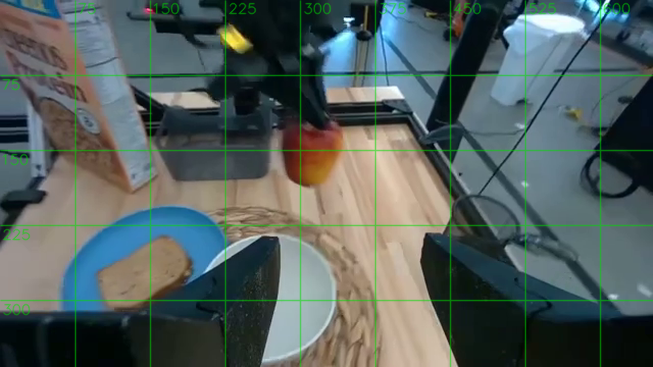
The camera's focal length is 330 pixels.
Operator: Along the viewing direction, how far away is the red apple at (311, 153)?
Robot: 36.0 centimetres
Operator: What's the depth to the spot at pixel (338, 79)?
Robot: 275.9 centimetres
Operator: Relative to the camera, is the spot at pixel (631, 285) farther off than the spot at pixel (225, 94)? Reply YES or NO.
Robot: YES
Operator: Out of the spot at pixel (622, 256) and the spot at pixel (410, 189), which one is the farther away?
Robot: The spot at pixel (622, 256)
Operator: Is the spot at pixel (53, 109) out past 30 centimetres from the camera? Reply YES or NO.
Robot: YES
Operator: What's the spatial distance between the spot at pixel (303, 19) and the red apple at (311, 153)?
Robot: 13.2 centimetres
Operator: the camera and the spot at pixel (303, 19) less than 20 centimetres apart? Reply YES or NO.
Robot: NO
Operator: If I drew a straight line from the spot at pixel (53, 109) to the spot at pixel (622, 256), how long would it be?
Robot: 229.8 centimetres
